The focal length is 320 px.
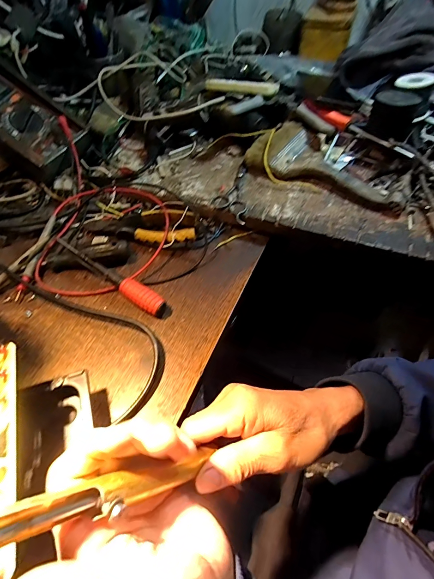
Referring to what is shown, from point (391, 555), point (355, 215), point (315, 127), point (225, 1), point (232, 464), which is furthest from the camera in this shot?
point (225, 1)

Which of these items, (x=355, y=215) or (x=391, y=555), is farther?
(x=355, y=215)

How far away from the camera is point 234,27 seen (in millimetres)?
752

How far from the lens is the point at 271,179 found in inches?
17.84

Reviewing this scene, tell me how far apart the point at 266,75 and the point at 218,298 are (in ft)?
1.757

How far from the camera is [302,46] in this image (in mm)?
723

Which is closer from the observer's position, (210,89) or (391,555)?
(391,555)

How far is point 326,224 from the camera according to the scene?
1.334 ft

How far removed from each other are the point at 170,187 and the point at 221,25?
0.606 m

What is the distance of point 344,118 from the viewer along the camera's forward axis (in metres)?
0.476

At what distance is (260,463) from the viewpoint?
0.223m

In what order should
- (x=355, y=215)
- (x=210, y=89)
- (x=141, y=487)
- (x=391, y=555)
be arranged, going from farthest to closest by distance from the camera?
(x=210, y=89), (x=355, y=215), (x=391, y=555), (x=141, y=487)

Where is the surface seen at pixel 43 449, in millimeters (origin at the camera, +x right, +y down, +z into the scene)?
(-148, 136, 270)

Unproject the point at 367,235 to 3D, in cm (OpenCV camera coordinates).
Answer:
(18.5, -6.6, 39.2)

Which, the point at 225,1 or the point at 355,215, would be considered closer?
the point at 355,215

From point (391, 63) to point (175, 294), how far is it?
527mm

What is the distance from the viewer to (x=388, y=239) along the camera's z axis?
15.19 inches

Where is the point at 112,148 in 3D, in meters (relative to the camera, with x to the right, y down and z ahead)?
(-0.175, -0.236, 0.533)

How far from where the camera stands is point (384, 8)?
2.127 feet

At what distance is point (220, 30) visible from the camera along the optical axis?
79.9 centimetres

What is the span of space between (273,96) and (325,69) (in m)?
0.209

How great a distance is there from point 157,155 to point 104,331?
0.966 feet

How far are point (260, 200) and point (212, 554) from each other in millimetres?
380
